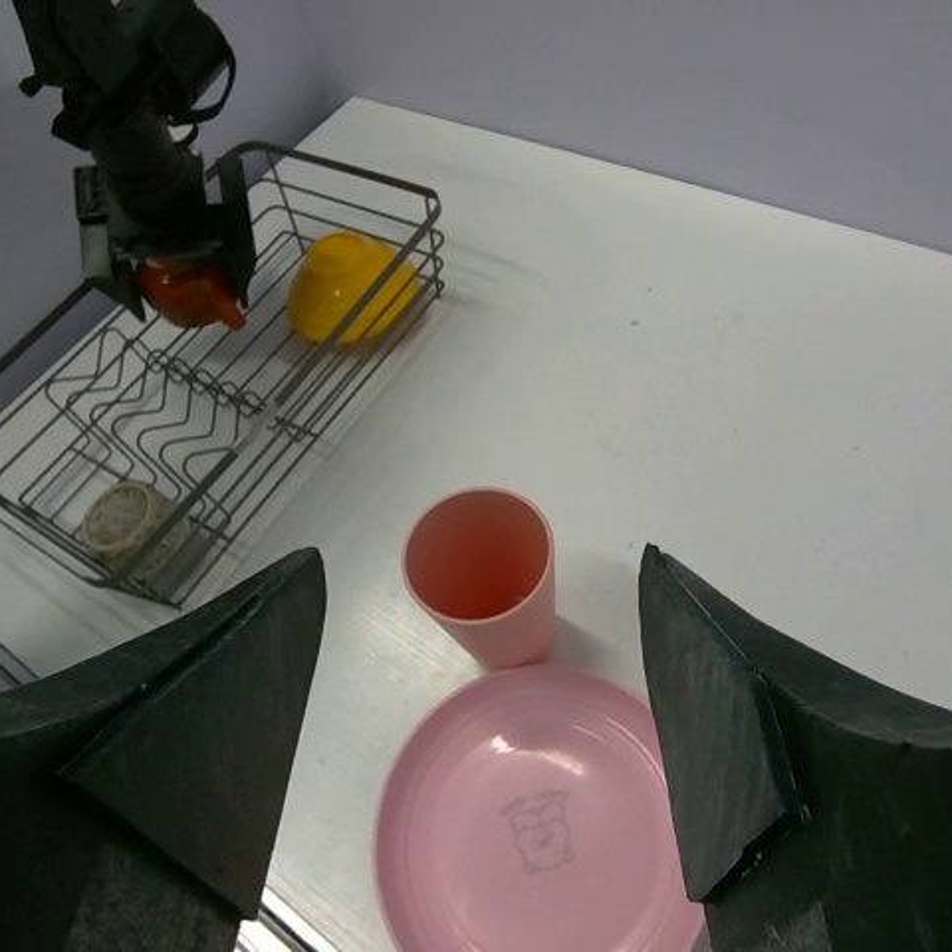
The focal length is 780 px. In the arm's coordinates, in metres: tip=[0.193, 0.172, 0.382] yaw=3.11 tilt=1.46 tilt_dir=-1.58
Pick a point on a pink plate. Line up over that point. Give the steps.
Pink plate: pixel (522, 833)
Spot straight below the gripper: (613, 847)
Error right in the image: about -0.055 m
Error up in the image: about 0.008 m
Image right, in the arm's axes = (cos(yaw), sin(yaw)) = (cos(3.11), sin(3.11)) = (-1.000, 0.032)
Image up, in the arm's axes = (-sin(yaw), cos(yaw)) = (-0.032, -1.000)
Move = error right * image right + error up * image up = -0.055 * (-1.000, 0.032) + 0.008 * (-0.032, -1.000) = (0.055, -0.010) m
Target = tip + move = (0.193, 0.172) + (0.055, -0.010) = (0.248, 0.162) m
Length of the move = sqrt(0.055^2 + (-0.010)^2) = 0.056 m
Lined up already (within 0.02 m)? 0.056 >= 0.02, so no
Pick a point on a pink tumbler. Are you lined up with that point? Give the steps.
Pink tumbler: pixel (478, 560)
Spot straight below the gripper: (613, 847)
Error right in the image: about -0.072 m
Error up in the image: about 0.164 m
Image right, in the arm's axes = (cos(yaw), sin(yaw)) = (cos(3.11), sin(3.11)) = (-1.000, 0.032)
Image up, in the arm's axes = (-sin(yaw), cos(yaw)) = (-0.032, -1.000)
Move = error right * image right + error up * image up = -0.072 * (-1.000, 0.032) + 0.164 * (-0.032, -1.000) = (0.067, -0.166) m
Target = tip + move = (0.193, 0.172) + (0.067, -0.166) = (0.260, 0.006) m
Length of the move = sqrt(0.067^2 + (-0.166)^2) = 0.179 m
Lined up (within 0.02 m)? 0.179 >= 0.02, so no
